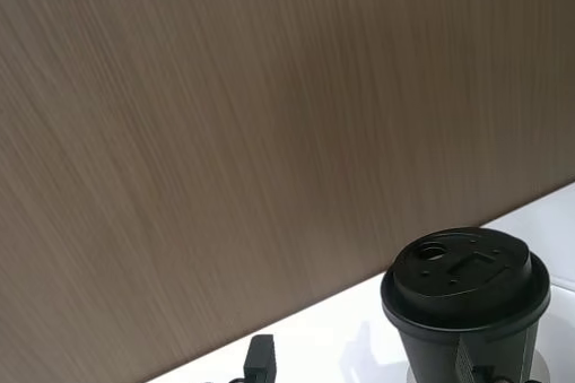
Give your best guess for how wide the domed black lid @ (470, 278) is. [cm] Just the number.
8.0
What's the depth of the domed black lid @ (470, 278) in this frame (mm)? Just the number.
210
